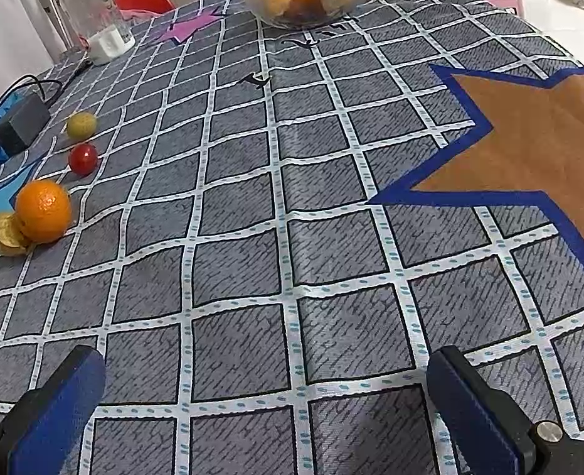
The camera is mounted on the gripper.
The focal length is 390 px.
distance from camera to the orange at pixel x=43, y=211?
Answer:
7.5 inches
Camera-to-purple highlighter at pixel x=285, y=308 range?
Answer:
purple highlighter not found
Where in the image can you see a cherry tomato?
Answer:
x=82, y=159
